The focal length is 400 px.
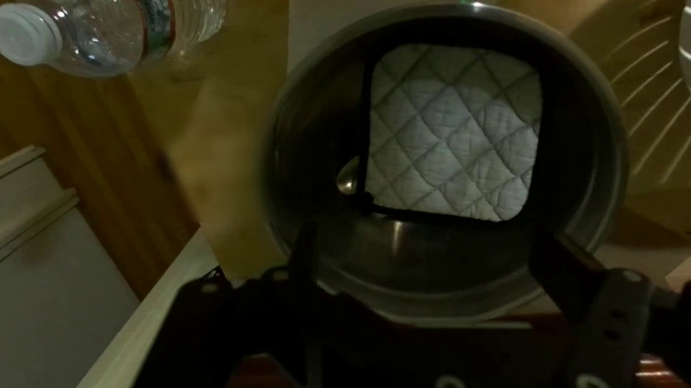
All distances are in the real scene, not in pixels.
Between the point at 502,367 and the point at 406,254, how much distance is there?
29.7 cm

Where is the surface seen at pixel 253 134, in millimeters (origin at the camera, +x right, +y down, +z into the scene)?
(-100, -65, 417)

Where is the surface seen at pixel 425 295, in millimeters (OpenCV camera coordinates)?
(69, 89, 355)

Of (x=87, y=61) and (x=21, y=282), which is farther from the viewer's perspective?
(x=21, y=282)

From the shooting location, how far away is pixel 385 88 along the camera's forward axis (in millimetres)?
336

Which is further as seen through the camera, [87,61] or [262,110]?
[262,110]

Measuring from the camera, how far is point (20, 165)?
142.2 cm

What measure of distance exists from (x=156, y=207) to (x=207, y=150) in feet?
4.304

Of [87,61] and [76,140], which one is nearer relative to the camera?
[87,61]

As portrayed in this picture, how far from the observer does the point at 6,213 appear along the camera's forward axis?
1.365 metres

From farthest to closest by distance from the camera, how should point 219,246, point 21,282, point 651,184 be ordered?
1. point 21,282
2. point 219,246
3. point 651,184

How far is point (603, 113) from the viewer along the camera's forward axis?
9.80 inches

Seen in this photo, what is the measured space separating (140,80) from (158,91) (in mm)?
20

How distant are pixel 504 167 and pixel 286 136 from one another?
181mm

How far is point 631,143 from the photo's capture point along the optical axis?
0.380 metres

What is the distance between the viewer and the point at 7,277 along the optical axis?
4.355 ft

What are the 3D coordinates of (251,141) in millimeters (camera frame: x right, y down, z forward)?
(-102, -58, 422)

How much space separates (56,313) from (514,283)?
1.725 m

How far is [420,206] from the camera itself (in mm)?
371

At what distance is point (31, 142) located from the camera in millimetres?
1495

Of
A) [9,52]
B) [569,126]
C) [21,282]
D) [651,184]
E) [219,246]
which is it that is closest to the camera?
[9,52]

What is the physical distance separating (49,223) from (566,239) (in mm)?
1802

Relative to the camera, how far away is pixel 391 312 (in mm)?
339
